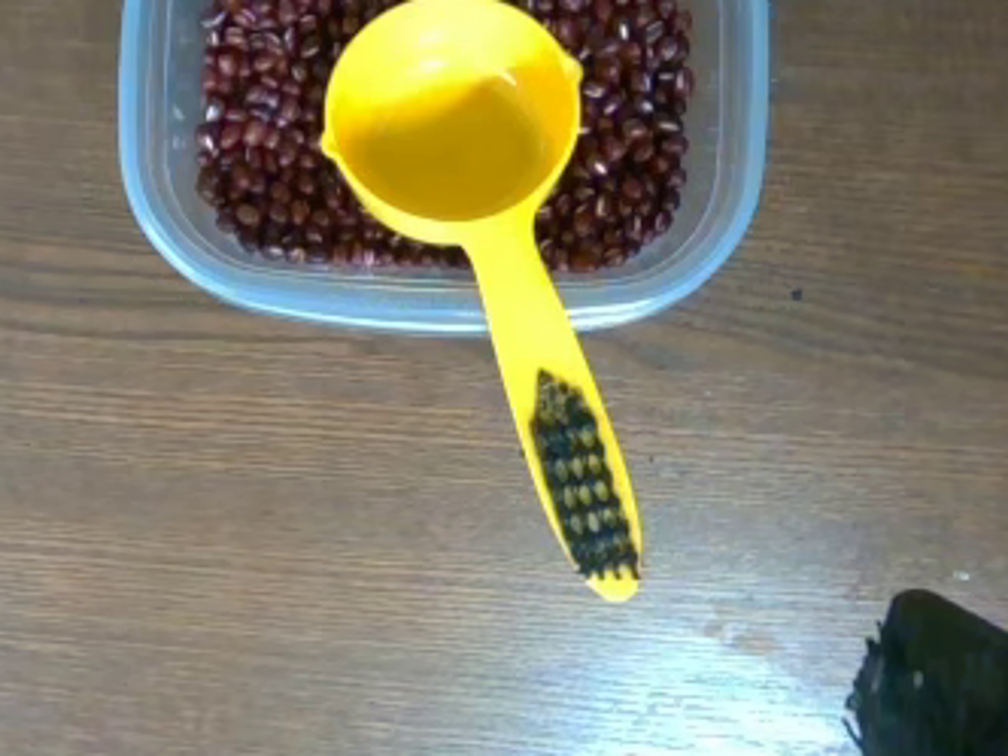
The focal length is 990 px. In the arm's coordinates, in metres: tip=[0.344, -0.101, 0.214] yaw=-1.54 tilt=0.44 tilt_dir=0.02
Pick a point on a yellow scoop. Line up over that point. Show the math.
Yellow scoop: at (456, 110)
Going straight down, the gripper lands at: (411, 391)
Gap right in the picture: about 0.011 m
Gap up in the picture: about 0.080 m
Picture right, in the arm's axes = (cos(yaw), sin(yaw)) = (cos(-1.54), sin(-1.54)) = (0.031, -1.000)
Picture up, in the arm's axes = (-sin(yaw), cos(yaw)) = (1.000, 0.031)
Move = gap right * picture right + gap up * picture up = 0.011 * (0.031, -1.000) + 0.080 * (1.000, 0.031) = (0.080, -0.009) m
Target = tip + move = (0.344, -0.101) + (0.080, -0.009) = (0.424, -0.110) m
Distance to move = sqrt(0.080^2 + (-0.009)^2) = 0.081 m
Already lined up (within 0.02 m)? 0.081 >= 0.02, so no
